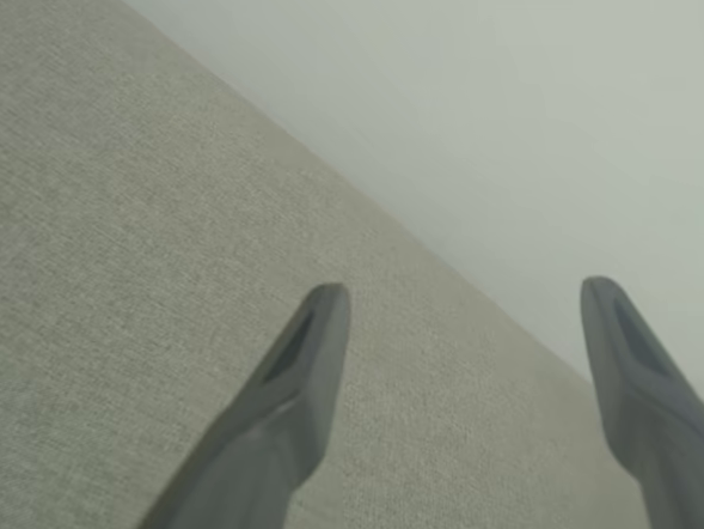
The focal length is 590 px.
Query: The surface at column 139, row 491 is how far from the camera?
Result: Looks like 21.1 centimetres.
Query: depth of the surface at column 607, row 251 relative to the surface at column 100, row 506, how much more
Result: About 49.4 centimetres further away.
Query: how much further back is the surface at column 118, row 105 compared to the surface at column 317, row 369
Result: Roughly 23.8 centimetres farther from the camera.
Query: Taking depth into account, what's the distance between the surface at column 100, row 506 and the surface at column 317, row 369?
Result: Close to 14.3 centimetres.
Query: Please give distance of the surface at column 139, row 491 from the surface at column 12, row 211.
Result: That's roughly 11.5 centimetres.
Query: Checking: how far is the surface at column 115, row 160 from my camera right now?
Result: 30.0 centimetres.
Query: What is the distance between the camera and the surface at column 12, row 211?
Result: Depth: 24.7 centimetres.
